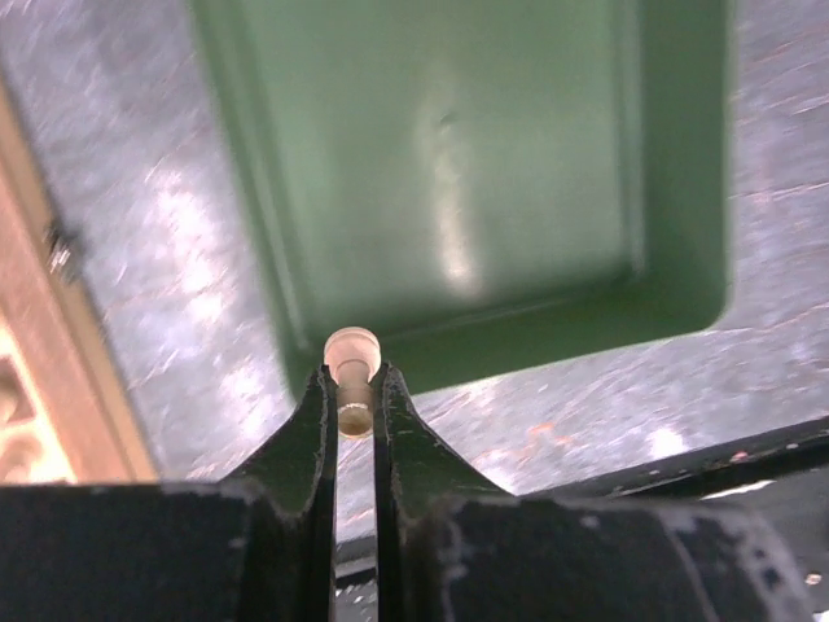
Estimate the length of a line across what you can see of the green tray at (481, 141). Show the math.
Real size ≈ 19.5 cm
Edges: (245, 196), (724, 196)
Size in pixels = 724 - 245 = 479 px
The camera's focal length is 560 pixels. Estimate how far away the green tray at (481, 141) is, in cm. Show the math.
Depth = focal length * real size / size in pixels = 560 * 19.5 / 479 = 22.8 cm
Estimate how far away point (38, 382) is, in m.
0.24
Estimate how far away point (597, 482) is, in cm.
31.7
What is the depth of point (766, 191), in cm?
27.5
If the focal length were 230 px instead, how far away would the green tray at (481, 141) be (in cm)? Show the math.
Depth = focal length * real size / size in pixels = 230 * 19.5 / 479 = 9.4 cm
